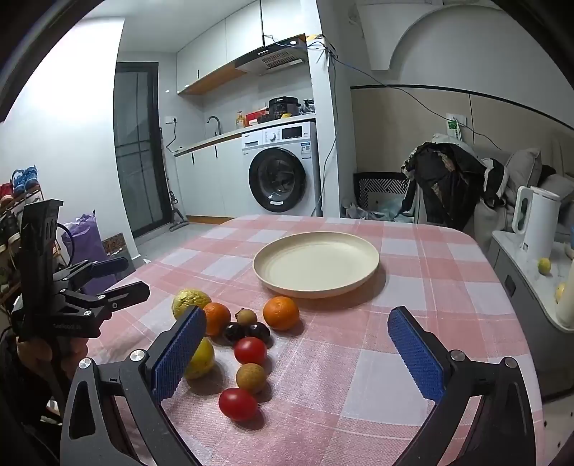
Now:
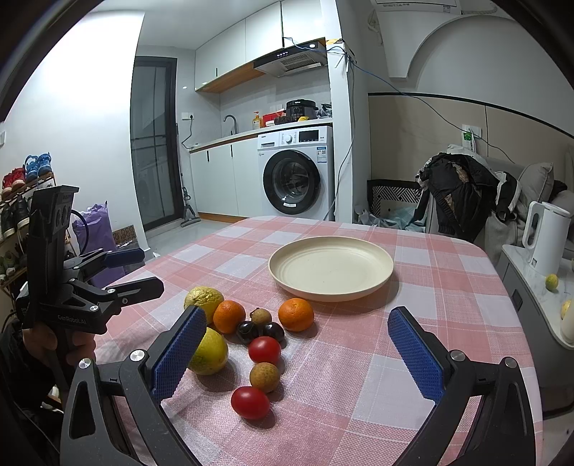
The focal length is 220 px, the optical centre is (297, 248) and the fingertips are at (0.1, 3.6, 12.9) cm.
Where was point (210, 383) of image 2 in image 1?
[197, 386]
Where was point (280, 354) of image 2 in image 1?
[266, 354]
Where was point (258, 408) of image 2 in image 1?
[245, 409]
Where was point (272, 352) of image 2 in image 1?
[257, 353]
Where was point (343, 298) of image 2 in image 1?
[329, 294]
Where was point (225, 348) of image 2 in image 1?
[211, 351]
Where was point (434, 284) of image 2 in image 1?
[422, 274]
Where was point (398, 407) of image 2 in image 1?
[388, 402]
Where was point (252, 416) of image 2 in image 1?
[240, 418]
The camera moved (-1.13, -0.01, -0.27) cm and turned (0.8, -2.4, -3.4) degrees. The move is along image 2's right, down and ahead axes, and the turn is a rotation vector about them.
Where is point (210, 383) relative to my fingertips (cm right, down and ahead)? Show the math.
Same point in image 1: (197, 386)
Lens distortion: too large to triangulate
Depth by eye ≈ 16.7 cm
Right of the camera ≈ -8.3 cm
Down from the camera ≈ 12.7 cm
From the fingertips = (right, down, depth) - fingertips = (-8.3, 12.7, 16.7) - (0.1, 3.6, 12.9) = (-8.4, 9.1, 3.8) cm
Between the fingers? no
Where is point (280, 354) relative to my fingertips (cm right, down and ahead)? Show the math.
Same point in image 1: (266, 354)
Lens distortion: too large to triangulate
Depth by eye ≈ 18.9 cm
Right of the camera ≈ -1.6 cm
Down from the camera ≈ 10.0 cm
From the fingertips = (right, down, depth) - fingertips = (-1.6, 10.0, 18.9) - (0.1, 3.6, 12.9) = (-1.7, 6.4, 6.0) cm
Between the fingers? no
